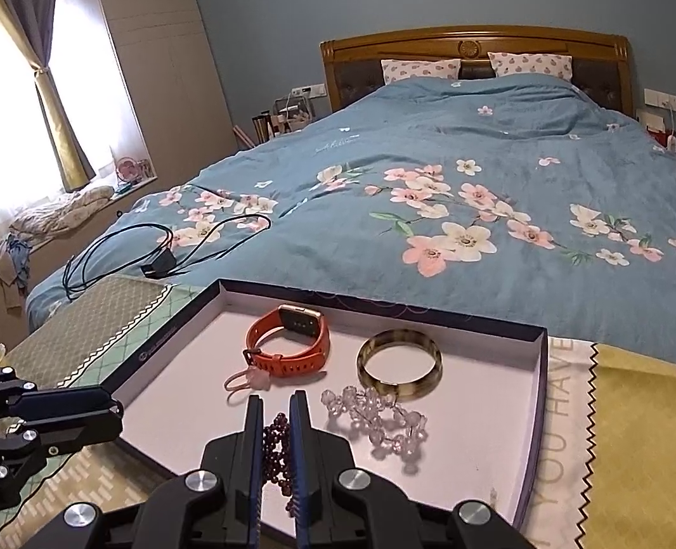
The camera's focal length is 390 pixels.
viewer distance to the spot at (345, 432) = 23 cm
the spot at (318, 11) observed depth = 206 cm
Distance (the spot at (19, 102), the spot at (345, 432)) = 271 cm
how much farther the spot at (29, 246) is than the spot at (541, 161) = 72 cm
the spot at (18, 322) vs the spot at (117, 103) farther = the spot at (117, 103)
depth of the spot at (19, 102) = 166 cm
